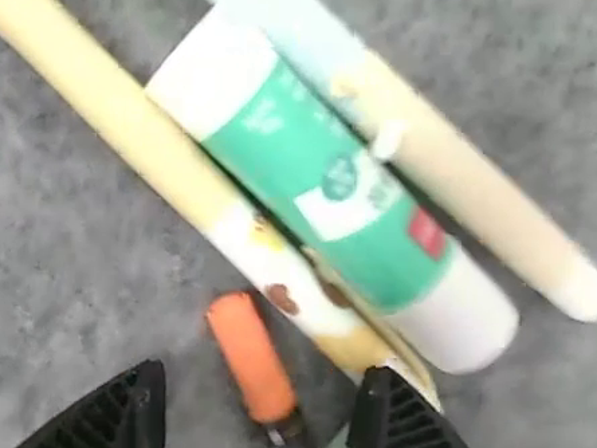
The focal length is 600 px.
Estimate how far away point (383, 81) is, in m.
0.113
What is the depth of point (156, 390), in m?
0.117
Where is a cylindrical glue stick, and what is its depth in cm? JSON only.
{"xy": [326, 188], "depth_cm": 10.6}
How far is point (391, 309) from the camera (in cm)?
11.9
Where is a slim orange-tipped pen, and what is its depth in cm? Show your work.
Pixel: (251, 356)
Edges: (223, 296), (280, 421)
Apparent span = √((280 − 223)² + (421 − 296)²) = 137 px
Physical span ≈ 2.9 cm
Depth = focal length × physical span ÷ apparent span = 600 × 2.9 ÷ 137 = 12.7 cm
